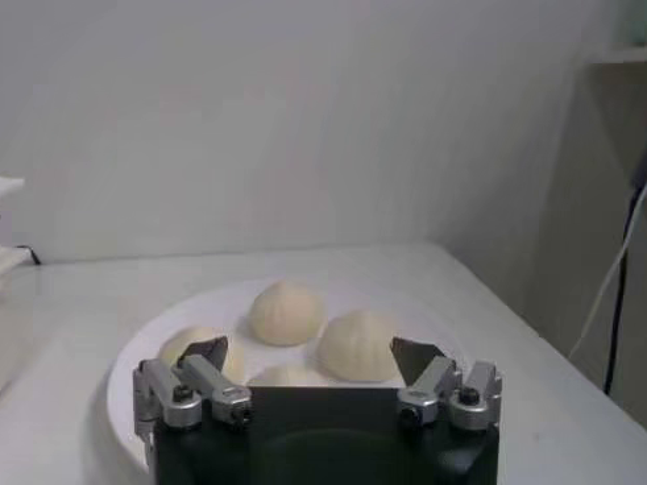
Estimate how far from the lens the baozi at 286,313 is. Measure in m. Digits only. 0.434
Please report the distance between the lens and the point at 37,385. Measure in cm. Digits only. 38.3
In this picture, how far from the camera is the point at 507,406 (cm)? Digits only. 39.0
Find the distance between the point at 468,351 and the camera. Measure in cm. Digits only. 47.0
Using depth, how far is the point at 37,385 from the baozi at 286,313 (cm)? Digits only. 24.5
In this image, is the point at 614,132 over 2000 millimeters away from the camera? no
